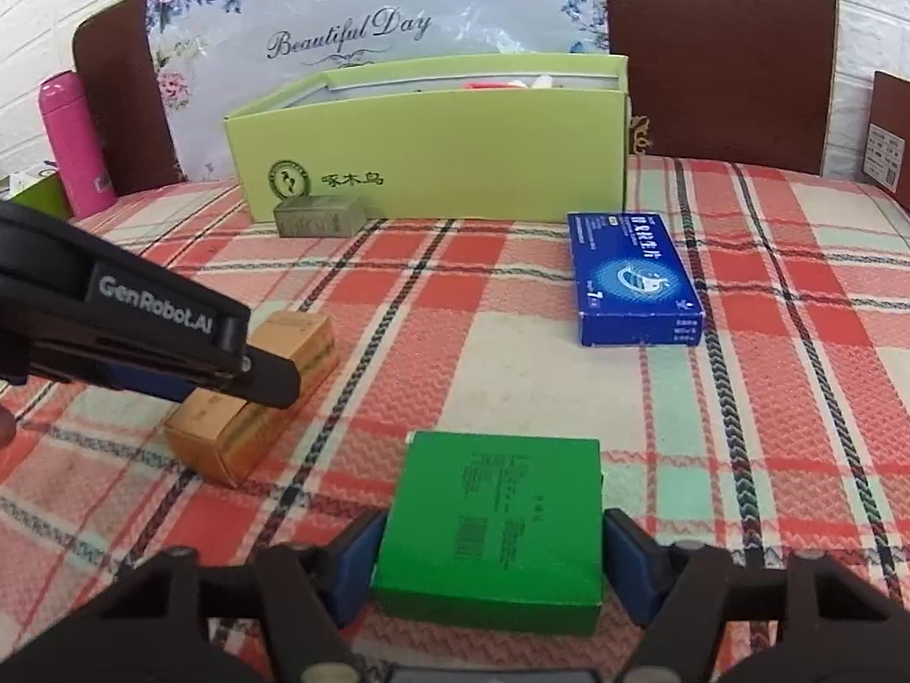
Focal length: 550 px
Query: After mirroring the image top-to-bottom, is the brown box at [220, 437] on the right or left side?
Result: left
Query: To tow the blue carton at [634, 290] closer to the centre of the photo, which side of it should the rope be tied to, right or left?
Result: left
